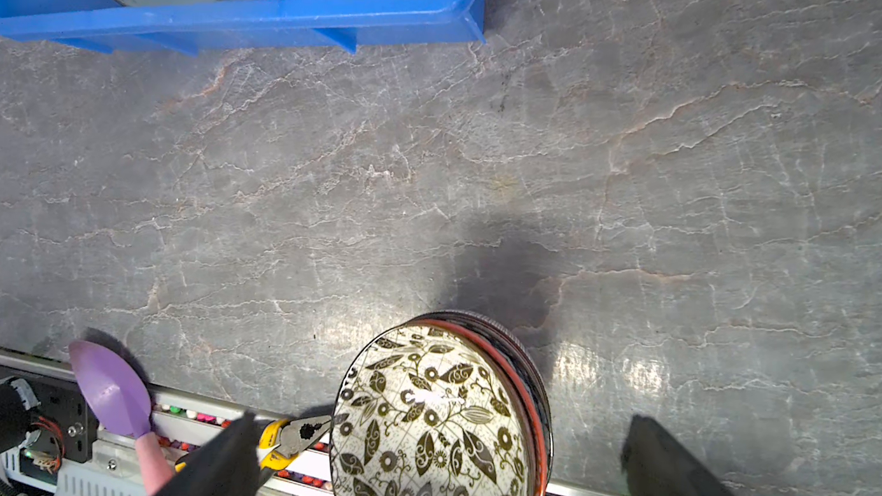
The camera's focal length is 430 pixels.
Query: what's the side-to-side gap from the fingers to the blue plastic bin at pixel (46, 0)
Result: That's 12.0 inches to the left.
Query: In gripper-forward terms, how far away is the blue plastic bin from the tips?
Result: Still 12.0 inches.
